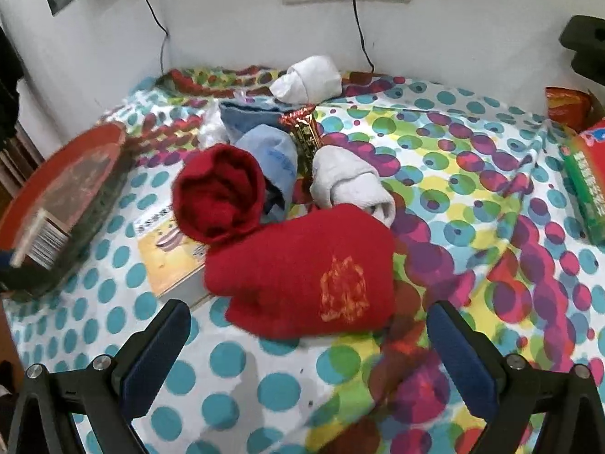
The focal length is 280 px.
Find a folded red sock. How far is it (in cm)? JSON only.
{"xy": [305, 271], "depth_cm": 13.1}
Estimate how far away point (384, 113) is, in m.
0.270
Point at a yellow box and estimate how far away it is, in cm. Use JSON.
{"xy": [168, 248], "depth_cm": 17.6}
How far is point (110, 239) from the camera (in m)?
0.234
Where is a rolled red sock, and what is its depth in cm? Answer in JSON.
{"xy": [220, 194], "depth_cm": 14.7}
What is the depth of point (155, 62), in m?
0.454
